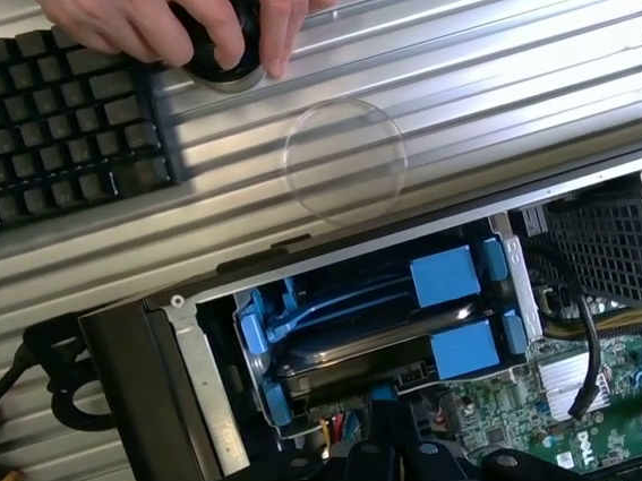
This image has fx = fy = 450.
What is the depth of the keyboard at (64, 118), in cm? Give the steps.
True size ≈ 12.2 cm
Endpoints: (42, 30), (88, 208)
Size in pixels = √((88 - 42)² + (208 - 30)²) = 184 px
Depth = focal length × true size / size in pixels = 450 × 12.2 / 184 = 29.8 cm
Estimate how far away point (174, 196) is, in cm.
34.1
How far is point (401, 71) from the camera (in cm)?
34.2
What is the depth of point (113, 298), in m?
0.344
